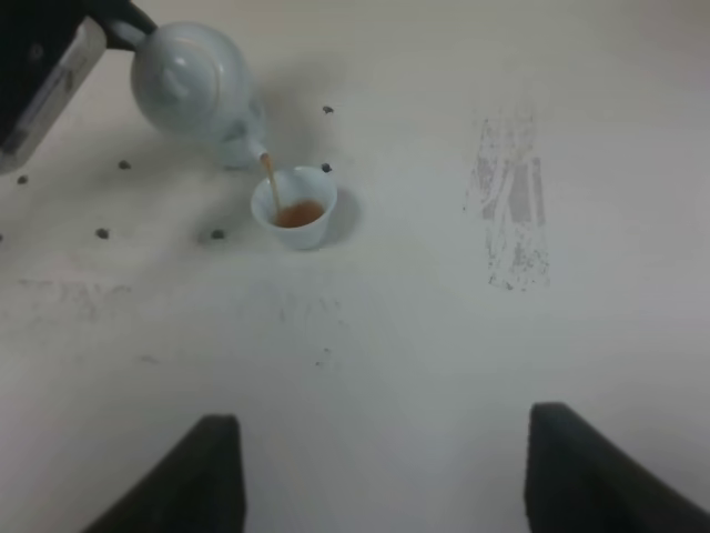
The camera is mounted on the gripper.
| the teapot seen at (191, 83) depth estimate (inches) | 16 |
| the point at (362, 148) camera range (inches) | 21 |
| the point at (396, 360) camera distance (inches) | 16 |
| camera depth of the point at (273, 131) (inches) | 22 |
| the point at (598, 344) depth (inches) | 16 |
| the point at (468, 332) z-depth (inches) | 17 |
